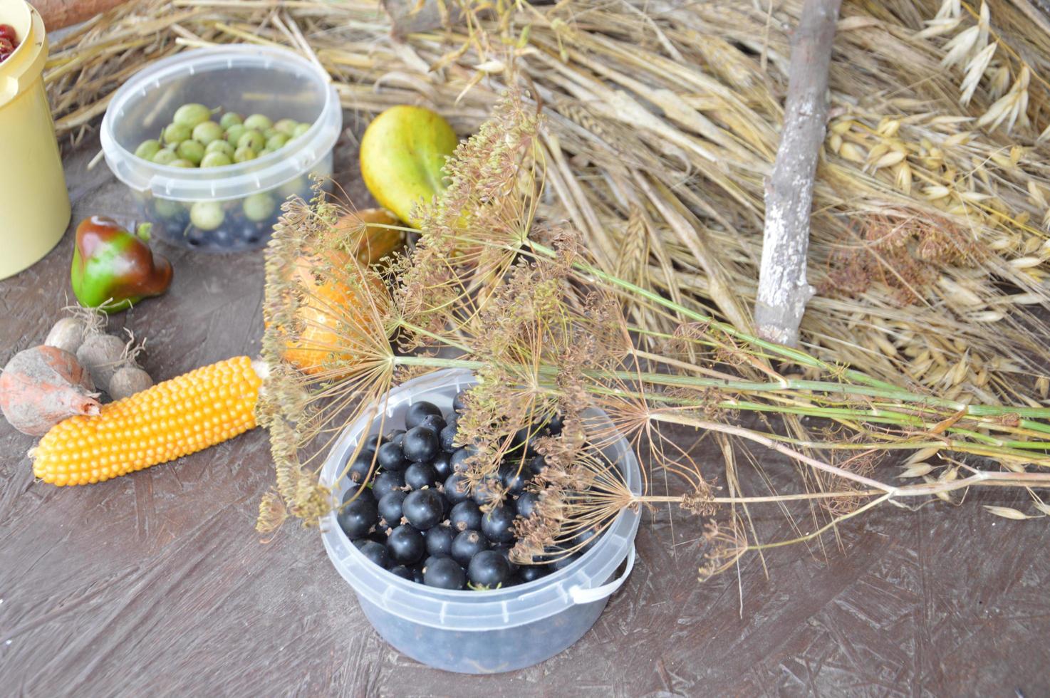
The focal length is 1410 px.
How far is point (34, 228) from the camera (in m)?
1.095
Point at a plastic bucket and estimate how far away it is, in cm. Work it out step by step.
Pixel: (479, 612)
Endpoints: (321, 480), (593, 624)
Span in pixels = sqrt((593 - 321)**2 + (624 - 480)**2) = 308 px
Real span ~ 17.7 cm
Distance = focal length * real span / span in pixels = 1410 * 17.7 / 308 = 81.0 cm
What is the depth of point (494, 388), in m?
0.772
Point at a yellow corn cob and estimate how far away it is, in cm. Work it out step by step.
Pixel: (150, 425)
Endpoints: (33, 471), (261, 383)
Span in pixels = sqrt((261 - 33)**2 + (471 - 383)**2) = 244 px
Real span ~ 16.3 cm
Distance = focal length * real span / span in pixels = 1410 * 16.3 / 244 = 94.2 cm
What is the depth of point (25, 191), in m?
1.068
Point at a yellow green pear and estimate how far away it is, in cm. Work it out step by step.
Pixel: (407, 159)
Endpoints: (394, 214), (416, 107)
Span in pixels = sqrt((416 - 394)**2 + (214 - 107)**2) = 109 px
Real span ~ 8.6 cm
Distance = focal length * real span / span in pixels = 1410 * 8.6 / 109 = 111.2 cm
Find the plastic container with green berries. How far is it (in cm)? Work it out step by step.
Pixel: (221, 142)
Endpoints: (115, 175), (338, 104)
Span in pixels = sqrt((338 - 115)**2 + (175 - 104)**2) = 234 px
Real span ~ 18.8 cm
Distance = focal length * real span / span in pixels = 1410 * 18.8 / 234 = 113.3 cm
